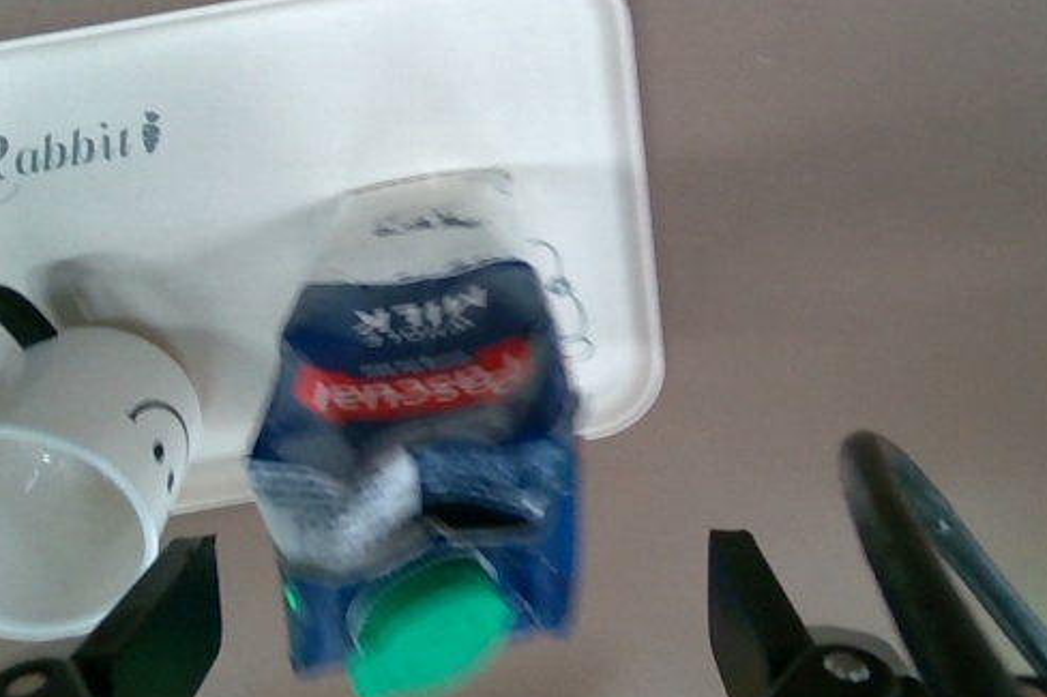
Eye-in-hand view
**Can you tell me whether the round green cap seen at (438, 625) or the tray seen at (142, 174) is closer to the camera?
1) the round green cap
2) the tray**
1)

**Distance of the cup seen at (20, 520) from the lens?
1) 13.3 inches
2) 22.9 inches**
1)

